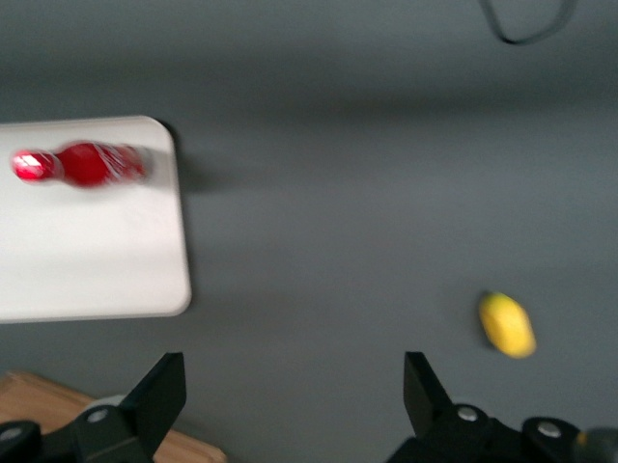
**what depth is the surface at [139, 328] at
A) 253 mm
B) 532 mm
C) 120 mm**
B

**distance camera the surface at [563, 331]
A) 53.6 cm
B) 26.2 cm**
A

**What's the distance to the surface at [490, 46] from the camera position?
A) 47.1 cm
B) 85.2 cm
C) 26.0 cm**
A

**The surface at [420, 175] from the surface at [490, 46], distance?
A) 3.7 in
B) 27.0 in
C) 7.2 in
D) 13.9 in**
C

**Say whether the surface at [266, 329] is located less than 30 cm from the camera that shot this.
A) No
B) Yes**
A

